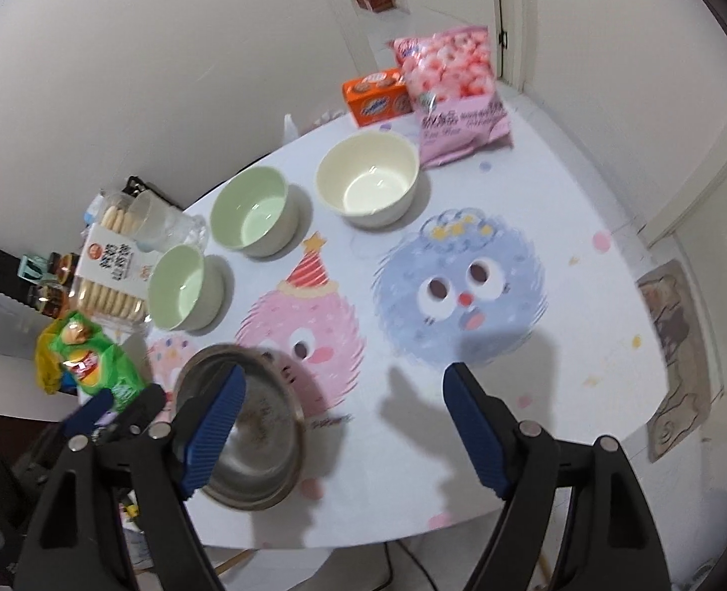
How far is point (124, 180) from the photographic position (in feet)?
2.735

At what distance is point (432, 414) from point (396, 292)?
13.1cm

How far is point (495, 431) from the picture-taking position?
0.261 ft

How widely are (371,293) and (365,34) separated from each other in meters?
0.925

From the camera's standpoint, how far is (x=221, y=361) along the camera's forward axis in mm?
310

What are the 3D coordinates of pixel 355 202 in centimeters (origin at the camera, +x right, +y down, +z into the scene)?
(-0.9, -11.3, 36.4)

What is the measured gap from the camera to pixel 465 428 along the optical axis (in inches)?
3.86

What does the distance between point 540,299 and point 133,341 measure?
601mm

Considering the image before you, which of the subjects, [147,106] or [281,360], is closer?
[281,360]

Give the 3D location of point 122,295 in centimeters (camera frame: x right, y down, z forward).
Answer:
(-37.3, 0.3, 37.2)

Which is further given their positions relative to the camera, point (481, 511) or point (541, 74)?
point (541, 74)

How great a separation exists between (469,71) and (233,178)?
322 millimetres

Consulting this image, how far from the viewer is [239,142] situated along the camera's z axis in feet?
3.135

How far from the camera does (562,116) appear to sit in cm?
96.7

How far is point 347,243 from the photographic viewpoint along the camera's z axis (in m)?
0.354

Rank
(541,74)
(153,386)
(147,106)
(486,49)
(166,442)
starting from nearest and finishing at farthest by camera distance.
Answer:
(166,442)
(153,386)
(486,49)
(147,106)
(541,74)

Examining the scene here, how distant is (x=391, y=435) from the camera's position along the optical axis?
0.286m

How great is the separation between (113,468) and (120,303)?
1.436ft

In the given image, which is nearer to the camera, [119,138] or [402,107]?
[402,107]

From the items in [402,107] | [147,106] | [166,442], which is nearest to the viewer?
[166,442]

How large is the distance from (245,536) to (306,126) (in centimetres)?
119.0

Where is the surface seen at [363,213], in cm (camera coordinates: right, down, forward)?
(0.1, -7.9, 29.1)

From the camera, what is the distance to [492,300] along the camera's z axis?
29.3cm
